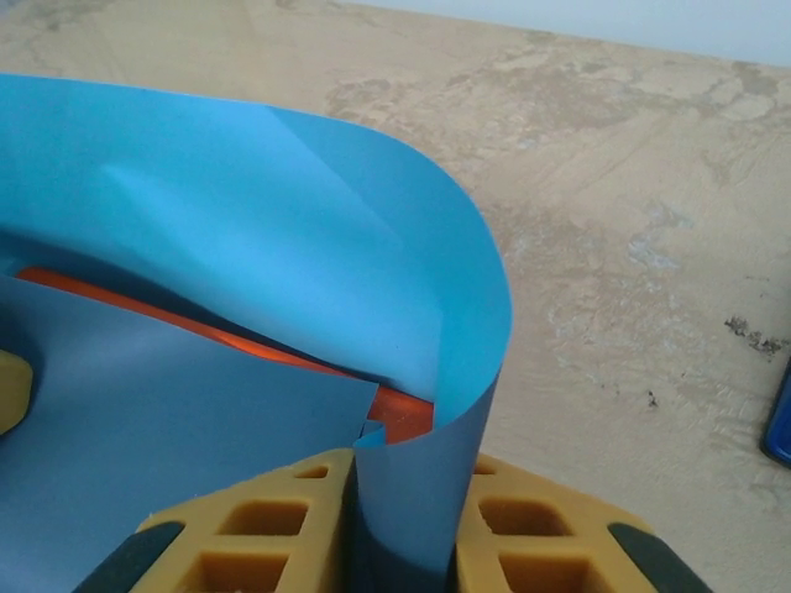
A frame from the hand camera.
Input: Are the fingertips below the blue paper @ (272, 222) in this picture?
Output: Yes.
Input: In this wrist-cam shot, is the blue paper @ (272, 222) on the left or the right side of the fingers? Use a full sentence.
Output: The blue paper @ (272, 222) lies to the gripper's left.
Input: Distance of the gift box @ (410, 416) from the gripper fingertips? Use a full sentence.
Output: Measured at the fingertips, my distance to the gift box @ (410, 416) is 2.3 cm.
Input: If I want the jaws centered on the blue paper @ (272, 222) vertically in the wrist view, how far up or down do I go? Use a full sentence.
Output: For the arm to point straight at the blue paper @ (272, 222), its up/down shift in the gripper's own frame is 3.9 cm up.
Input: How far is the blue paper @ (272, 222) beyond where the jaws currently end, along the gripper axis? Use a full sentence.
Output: Ignoring sideways offset, the blue paper @ (272, 222) is ahead of the fingertips along the gripper's pointing direction by 3.0 cm.
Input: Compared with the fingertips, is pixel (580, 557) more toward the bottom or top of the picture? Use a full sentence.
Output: Pixel (580, 557) is nearer the bottom of the picture than the fingertips.
